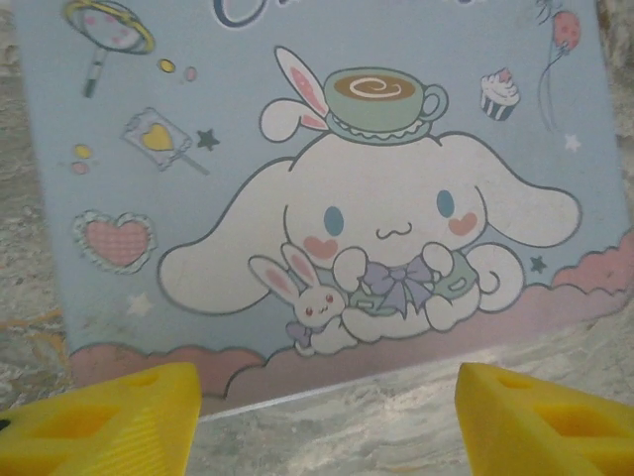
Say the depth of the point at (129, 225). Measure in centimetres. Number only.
9.2
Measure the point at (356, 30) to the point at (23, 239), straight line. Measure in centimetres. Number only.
15.5
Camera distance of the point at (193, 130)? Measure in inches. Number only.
3.7
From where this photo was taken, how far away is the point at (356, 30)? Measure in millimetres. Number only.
106
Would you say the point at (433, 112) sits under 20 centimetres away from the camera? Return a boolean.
true
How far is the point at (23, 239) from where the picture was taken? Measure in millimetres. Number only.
160
